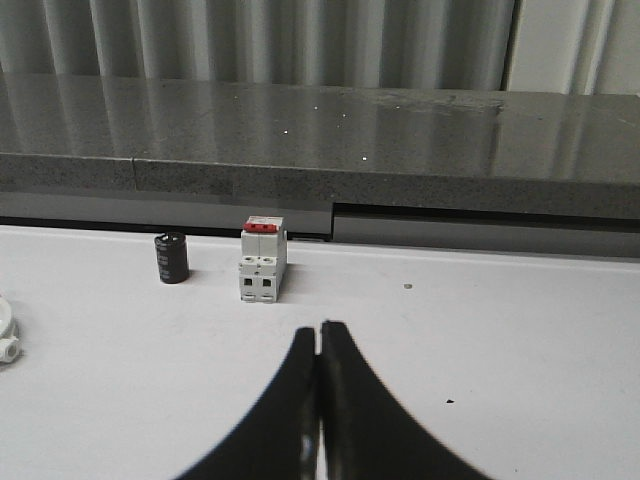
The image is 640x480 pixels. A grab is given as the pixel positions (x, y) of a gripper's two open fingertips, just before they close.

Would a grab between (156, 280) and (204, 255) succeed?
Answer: Yes

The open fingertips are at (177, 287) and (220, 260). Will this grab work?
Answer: No

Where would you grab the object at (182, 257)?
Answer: [[146, 267], [198, 261]]

